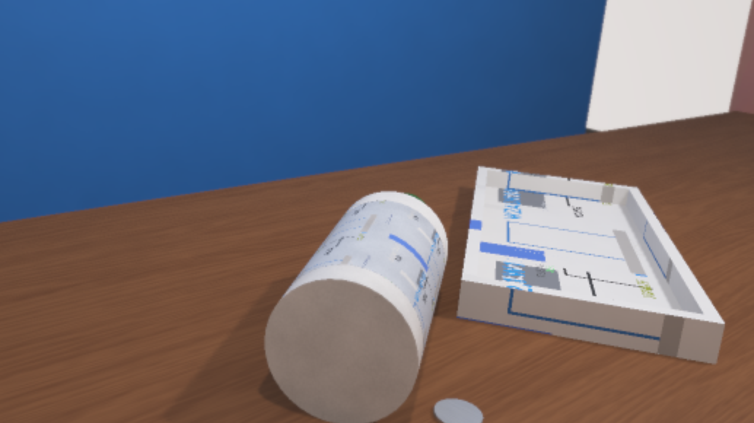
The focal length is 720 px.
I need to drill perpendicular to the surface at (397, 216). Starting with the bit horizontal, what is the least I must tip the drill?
78 degrees
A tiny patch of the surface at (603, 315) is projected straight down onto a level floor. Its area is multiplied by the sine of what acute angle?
0 degrees
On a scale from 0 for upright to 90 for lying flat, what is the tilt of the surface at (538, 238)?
90 degrees
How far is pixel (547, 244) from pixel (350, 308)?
256 mm
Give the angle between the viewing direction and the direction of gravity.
72 degrees
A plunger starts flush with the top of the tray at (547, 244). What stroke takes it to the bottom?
15 mm
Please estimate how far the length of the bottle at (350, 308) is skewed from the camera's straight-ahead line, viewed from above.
9 degrees
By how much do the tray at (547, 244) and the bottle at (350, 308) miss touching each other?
10 mm
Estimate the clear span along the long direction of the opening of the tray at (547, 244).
238 mm
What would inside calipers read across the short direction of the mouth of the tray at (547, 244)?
114 mm
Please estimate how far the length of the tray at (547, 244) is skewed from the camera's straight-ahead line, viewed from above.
8 degrees
